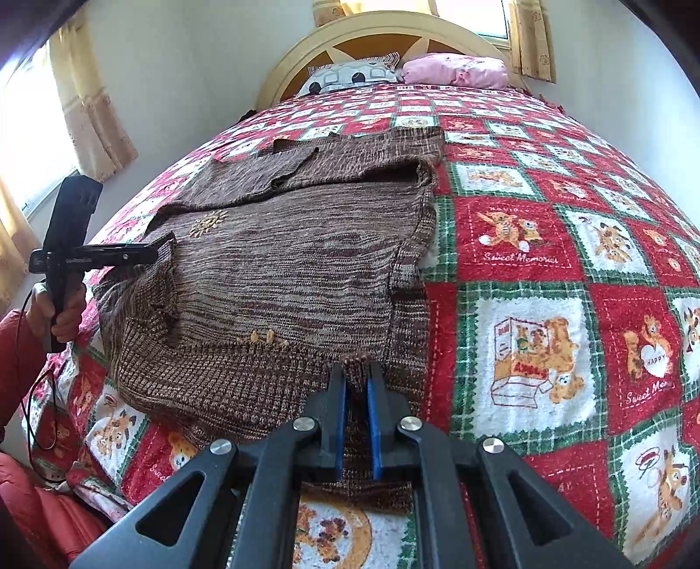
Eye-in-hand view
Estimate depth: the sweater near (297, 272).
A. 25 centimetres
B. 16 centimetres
B. 16 centimetres
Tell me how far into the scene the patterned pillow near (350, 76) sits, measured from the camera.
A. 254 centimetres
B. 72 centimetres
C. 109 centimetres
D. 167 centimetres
C. 109 centimetres
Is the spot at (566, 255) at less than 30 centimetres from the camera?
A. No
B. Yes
B. Yes
